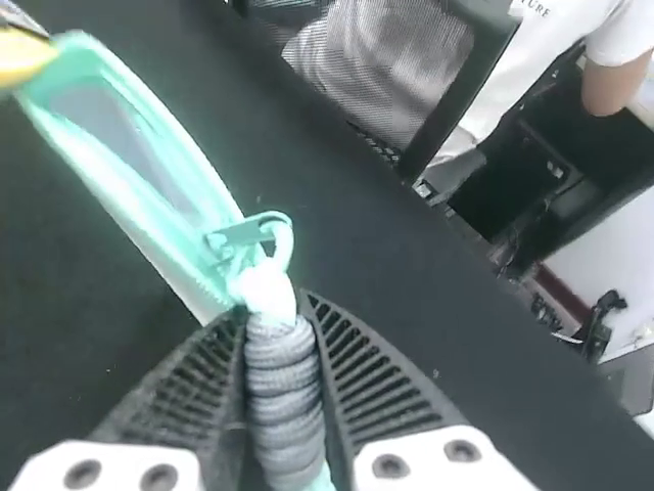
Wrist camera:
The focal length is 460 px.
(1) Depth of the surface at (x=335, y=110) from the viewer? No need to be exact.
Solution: It's 56 centimetres away.
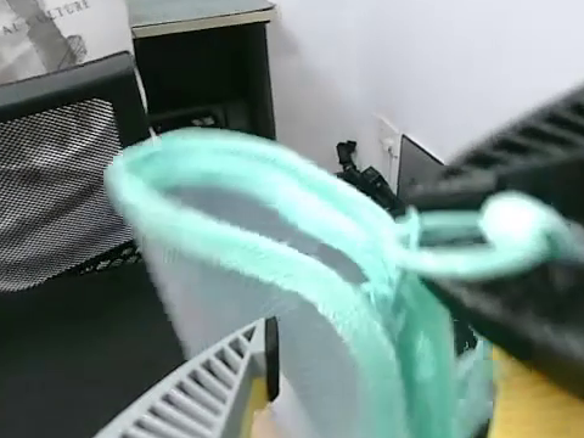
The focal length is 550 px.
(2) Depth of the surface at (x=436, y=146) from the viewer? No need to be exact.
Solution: It's 153 centimetres away.
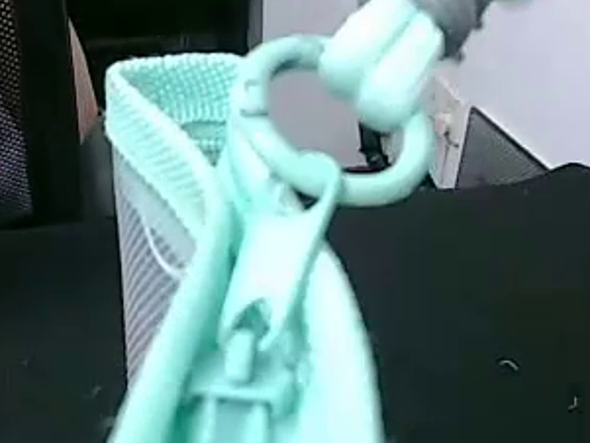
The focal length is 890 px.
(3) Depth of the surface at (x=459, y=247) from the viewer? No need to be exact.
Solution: It's 47 centimetres away.
